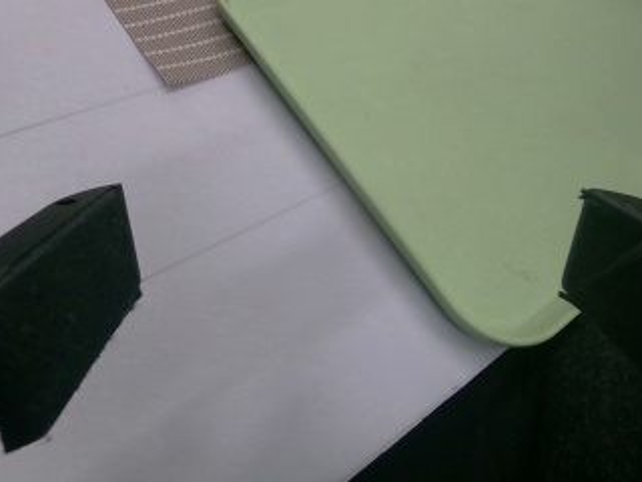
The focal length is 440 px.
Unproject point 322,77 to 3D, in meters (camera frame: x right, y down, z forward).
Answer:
(0.000, -0.089, 0.236)

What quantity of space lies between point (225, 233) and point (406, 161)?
0.323ft

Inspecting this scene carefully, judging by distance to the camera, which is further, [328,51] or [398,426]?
[328,51]

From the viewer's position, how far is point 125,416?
14.7 cm

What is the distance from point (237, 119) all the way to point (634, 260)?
184 millimetres

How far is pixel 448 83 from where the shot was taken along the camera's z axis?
25.3cm

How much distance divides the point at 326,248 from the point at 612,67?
25.0cm

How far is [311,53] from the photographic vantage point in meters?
0.24

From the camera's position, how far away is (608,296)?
7.6 centimetres

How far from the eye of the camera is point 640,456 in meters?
0.19

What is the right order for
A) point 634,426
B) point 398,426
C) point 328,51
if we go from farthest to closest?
point 328,51
point 634,426
point 398,426

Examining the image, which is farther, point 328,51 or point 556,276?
point 328,51

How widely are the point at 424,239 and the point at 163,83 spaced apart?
0.493 ft

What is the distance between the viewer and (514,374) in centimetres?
20.0

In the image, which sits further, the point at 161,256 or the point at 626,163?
the point at 626,163

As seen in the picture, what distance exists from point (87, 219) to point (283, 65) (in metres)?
0.19

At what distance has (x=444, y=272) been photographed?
0.645 feet

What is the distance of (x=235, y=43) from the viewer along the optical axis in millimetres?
239

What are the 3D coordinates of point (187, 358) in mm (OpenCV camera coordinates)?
(-49, 43, 160)

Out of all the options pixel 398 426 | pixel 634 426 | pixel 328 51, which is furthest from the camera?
pixel 328 51

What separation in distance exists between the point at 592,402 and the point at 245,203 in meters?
0.19

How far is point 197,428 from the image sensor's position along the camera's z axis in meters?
0.15

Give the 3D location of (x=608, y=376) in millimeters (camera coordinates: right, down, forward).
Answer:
(137, 65, 206)
